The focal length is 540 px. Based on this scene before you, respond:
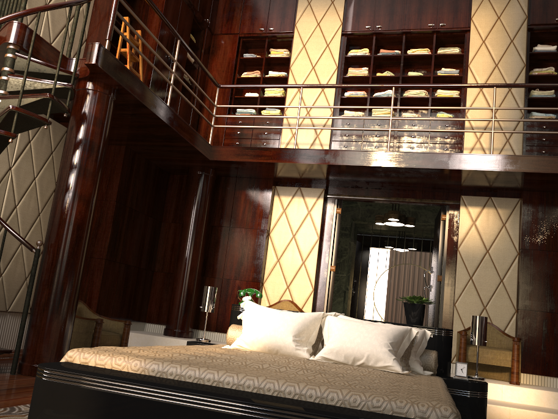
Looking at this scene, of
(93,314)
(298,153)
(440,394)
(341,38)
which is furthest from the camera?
(341,38)

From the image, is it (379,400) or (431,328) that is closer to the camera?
(379,400)

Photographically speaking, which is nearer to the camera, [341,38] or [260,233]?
[260,233]

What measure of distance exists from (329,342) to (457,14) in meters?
4.93

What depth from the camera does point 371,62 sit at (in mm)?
6627

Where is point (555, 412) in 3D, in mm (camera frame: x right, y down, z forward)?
(2184, 1601, 4269)

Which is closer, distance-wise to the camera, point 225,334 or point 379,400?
point 379,400

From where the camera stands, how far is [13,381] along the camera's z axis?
343cm

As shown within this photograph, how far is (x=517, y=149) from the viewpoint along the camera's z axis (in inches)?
230

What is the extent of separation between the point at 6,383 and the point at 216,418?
2.32 meters

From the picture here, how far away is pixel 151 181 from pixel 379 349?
4.12 metres

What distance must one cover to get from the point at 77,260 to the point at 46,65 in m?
1.41

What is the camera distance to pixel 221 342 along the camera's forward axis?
600 cm

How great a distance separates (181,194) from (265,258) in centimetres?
133

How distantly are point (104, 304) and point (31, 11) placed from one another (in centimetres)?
307

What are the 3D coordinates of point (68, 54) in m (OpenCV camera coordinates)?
(-1.64, -1.21, 4.24)

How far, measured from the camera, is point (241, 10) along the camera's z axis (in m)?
7.18

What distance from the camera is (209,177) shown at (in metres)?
6.25

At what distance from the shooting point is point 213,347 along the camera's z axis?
318cm

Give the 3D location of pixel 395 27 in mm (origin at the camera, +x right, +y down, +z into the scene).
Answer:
(1407, -2188, 6587)

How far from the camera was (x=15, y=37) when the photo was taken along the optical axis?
12.2 feet

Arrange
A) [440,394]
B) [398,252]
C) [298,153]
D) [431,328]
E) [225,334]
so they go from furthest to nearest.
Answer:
[398,252], [225,334], [298,153], [431,328], [440,394]

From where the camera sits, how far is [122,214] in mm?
5756
